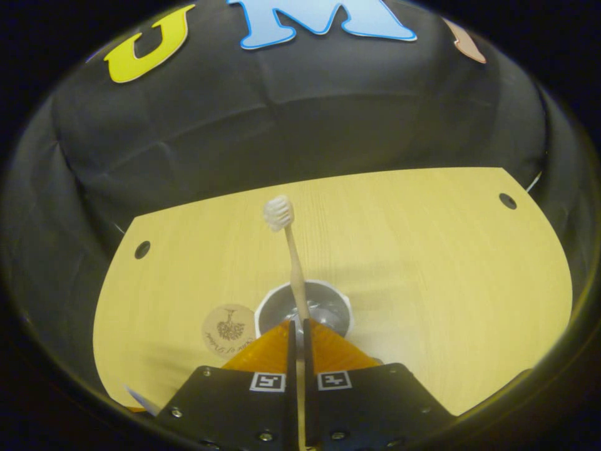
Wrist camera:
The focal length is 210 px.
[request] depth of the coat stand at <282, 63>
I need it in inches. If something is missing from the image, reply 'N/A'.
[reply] N/A
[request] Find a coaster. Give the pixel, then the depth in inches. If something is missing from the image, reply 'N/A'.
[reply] <228, 329>, 9.1 inches
